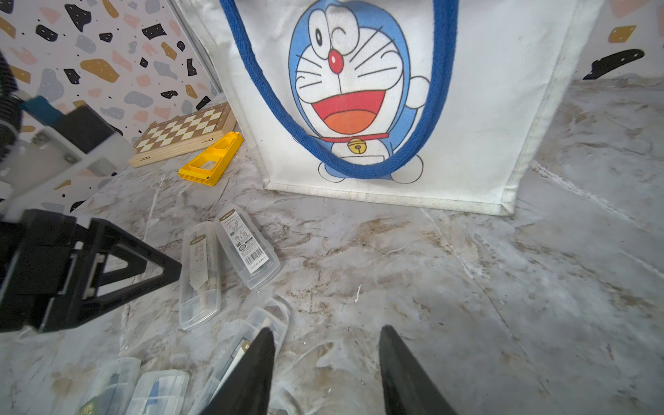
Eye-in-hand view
### Relative to the gripper, is the canvas bag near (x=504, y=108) on the left? Return JSON.
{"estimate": false}

### Moving forward 4 inches along where it's aimed, does the hand stay short of the canvas bag? Return JSON.
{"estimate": true}

### Which direction along the image's vertical axis must the gripper shift to point at the canvas bag? Return JSON.
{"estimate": "up"}

